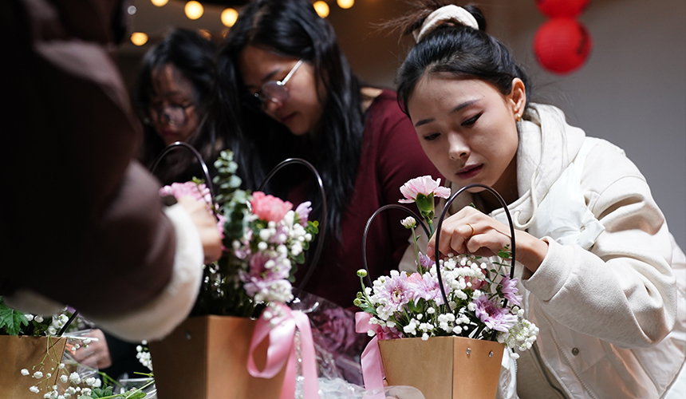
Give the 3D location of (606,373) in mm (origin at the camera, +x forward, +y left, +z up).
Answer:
(1254, -548, -360)

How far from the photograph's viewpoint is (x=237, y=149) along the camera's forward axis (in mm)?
1975

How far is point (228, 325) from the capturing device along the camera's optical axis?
2.71 ft

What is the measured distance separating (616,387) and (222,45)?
4.86ft

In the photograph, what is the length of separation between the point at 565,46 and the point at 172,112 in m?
1.49

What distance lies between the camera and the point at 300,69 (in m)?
1.81

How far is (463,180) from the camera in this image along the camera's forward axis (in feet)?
4.33

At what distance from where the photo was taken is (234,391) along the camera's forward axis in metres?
0.83

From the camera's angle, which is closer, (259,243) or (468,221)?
(259,243)

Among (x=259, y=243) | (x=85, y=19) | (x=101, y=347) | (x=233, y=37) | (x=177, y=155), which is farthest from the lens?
(x=177, y=155)

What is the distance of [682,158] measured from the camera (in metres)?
1.86

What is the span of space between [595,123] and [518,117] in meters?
0.88

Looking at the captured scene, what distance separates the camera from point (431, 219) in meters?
1.08

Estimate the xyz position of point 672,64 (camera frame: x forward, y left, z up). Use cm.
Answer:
(188, -103, 42)

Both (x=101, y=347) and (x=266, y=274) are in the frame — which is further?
(x=101, y=347)

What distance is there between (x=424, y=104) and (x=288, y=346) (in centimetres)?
67

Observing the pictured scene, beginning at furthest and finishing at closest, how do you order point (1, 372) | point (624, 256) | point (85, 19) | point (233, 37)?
point (233, 37), point (624, 256), point (1, 372), point (85, 19)

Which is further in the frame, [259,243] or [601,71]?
[601,71]

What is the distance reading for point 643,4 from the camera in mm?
1967

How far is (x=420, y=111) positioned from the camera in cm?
133

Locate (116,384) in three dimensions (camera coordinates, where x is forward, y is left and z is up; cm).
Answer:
(132, 49, -40)

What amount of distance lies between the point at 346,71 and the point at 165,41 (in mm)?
952

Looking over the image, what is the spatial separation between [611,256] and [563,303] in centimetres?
22
